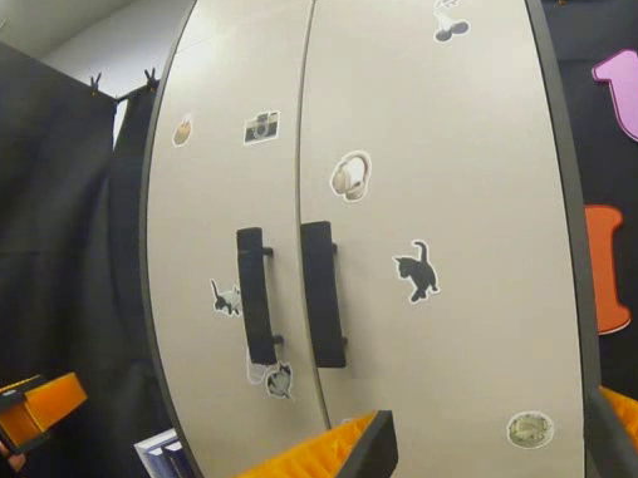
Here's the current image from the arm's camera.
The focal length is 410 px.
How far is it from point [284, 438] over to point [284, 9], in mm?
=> 623 millimeters
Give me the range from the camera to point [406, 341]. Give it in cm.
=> 36.1 centimeters
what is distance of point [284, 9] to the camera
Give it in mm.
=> 497 millimeters
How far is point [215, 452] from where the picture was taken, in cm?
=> 46.1 centimeters
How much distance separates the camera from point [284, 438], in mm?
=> 415 millimeters
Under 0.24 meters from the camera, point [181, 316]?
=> no
